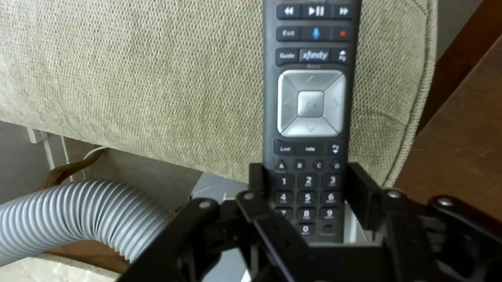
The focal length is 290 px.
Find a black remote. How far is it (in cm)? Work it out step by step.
Position in the image: (310, 105)
Edge pixels: (263, 122), (349, 122)
Size in the image = 349 - 263 = 86 px
Physical size ≈ 4.6 cm
Distance from the camera = focal length · physical size / size in the image = 290 · 4.6 / 86 = 15.5 cm
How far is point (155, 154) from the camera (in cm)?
31.7
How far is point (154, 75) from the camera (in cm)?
25.7
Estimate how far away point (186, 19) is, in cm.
24.0
